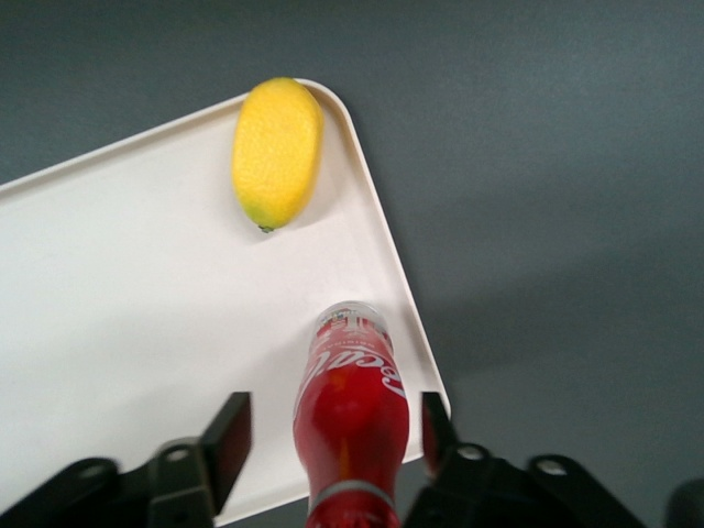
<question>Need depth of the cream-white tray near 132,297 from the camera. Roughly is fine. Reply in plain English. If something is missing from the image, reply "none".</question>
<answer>Close to 28 cm.</answer>
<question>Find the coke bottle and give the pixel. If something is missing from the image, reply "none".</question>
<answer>352,396</answer>
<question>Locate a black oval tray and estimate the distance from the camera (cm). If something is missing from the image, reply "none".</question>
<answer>none</answer>
